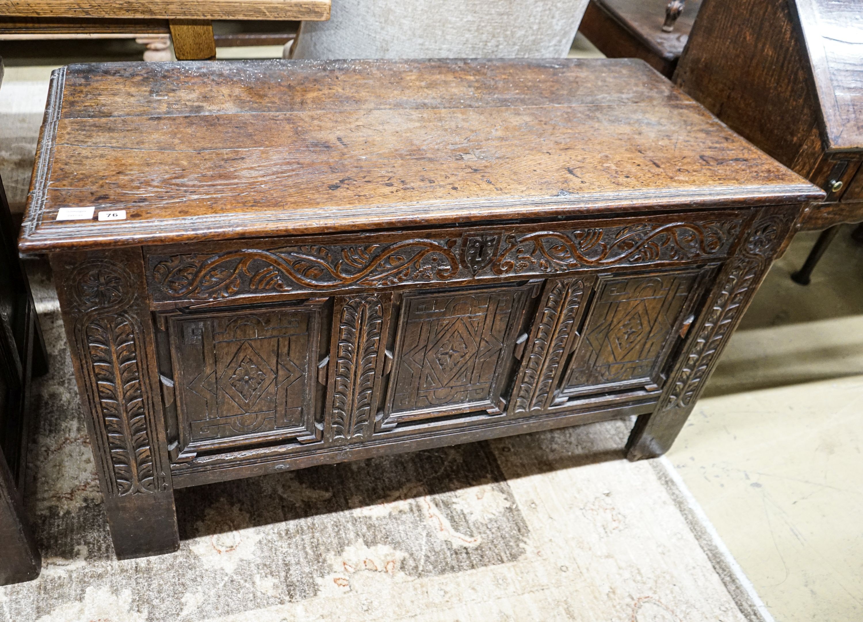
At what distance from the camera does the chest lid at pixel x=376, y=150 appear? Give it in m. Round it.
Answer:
about 1.7 m
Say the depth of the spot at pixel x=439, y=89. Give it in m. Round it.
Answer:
about 1.8 m
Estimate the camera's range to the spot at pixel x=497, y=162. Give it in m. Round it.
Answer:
about 1.7 m
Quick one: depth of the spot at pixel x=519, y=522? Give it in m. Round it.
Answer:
about 2.0 m
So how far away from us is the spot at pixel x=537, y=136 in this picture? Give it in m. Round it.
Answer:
about 1.7 m
